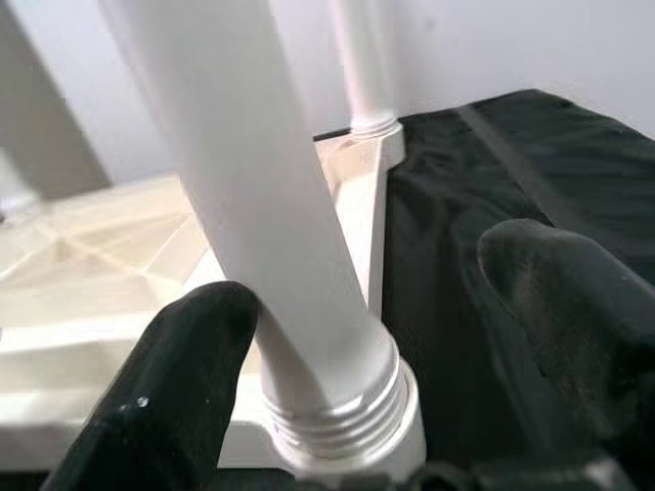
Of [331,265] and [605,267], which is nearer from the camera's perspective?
[605,267]

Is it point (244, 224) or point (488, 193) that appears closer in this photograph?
point (244, 224)

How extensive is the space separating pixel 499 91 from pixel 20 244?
0.604m

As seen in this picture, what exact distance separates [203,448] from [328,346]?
0.043 m

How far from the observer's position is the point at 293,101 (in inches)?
3.74

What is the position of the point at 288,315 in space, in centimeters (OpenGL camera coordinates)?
(-1.0, -1.8, -10.2)

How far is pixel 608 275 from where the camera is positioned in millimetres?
67

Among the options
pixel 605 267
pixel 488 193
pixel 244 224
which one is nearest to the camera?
pixel 605 267

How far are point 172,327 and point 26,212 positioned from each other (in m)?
0.536

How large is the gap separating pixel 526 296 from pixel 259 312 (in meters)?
0.060

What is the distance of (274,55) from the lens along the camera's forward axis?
0.299 ft

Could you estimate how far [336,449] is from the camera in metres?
0.110

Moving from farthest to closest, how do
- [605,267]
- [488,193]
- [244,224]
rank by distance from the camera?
[488,193] > [244,224] > [605,267]

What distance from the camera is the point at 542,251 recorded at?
0.259 ft

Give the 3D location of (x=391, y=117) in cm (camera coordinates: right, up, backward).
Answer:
(6.8, 13.3, -44.8)

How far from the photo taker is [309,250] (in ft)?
0.327

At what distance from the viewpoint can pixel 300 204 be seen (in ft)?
0.318

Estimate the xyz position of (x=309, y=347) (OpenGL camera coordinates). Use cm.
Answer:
(-0.5, -2.7, -10.5)

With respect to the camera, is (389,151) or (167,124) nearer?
(167,124)

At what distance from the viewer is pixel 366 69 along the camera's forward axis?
413 mm

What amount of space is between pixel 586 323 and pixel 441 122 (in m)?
0.524

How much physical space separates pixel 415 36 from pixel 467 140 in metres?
0.179

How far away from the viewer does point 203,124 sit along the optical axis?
0.284ft
